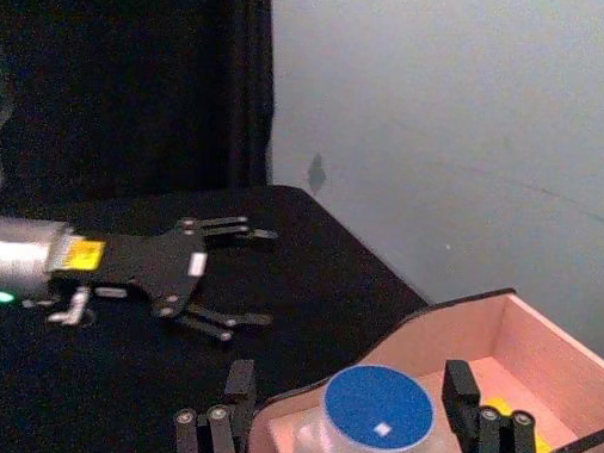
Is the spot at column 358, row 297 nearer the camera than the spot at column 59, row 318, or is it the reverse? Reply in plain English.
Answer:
It looks like the spot at column 59, row 318 is nearer.
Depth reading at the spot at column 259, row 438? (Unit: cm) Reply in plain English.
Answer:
It's 28.3 centimetres away.
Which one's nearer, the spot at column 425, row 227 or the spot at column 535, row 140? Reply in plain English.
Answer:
The nearer one is the spot at column 535, row 140.
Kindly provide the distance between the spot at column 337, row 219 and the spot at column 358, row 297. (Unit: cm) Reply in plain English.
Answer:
Best guess: 22.5 centimetres.
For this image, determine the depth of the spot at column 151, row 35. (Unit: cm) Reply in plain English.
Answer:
It's about 84.1 centimetres away.
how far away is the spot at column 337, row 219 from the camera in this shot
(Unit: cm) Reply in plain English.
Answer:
It's about 76.6 centimetres away.
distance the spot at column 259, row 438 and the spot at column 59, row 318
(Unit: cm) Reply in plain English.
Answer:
Approximately 15.3 centimetres.
